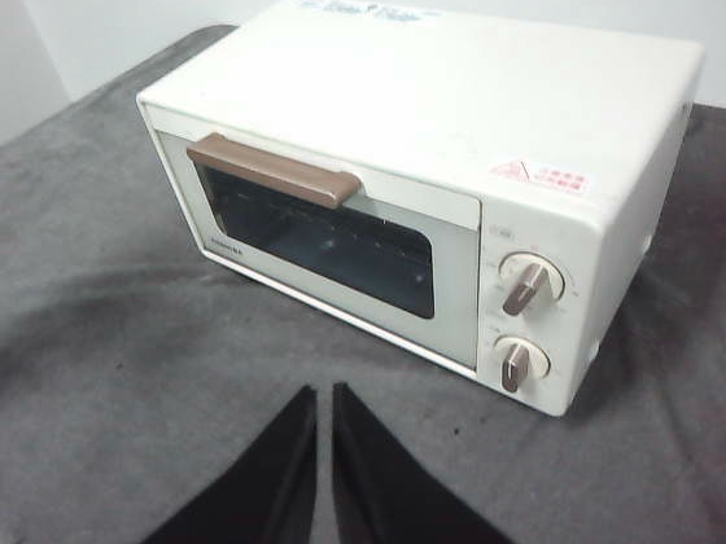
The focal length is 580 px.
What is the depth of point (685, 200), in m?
0.57
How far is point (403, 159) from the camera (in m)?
0.35
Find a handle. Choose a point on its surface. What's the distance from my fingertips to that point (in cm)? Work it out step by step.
Where the fingertips would meet: at (326, 403), depth ≈ 12.3 cm
Handle: at (320, 187), depth ≈ 36.1 cm
Ahead = object depth − fingertip depth = 36.1 − 12.3 = 23.8 cm
Right of the fingertips ≈ -0.1 cm
Down from the fingertips ≈ -7.7 cm
Straight-line distance = √(ahead² + right² + down²) = √(23.8² + (-0.1)² + (-7.7)²) = 25.0 cm
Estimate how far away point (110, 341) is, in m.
0.56
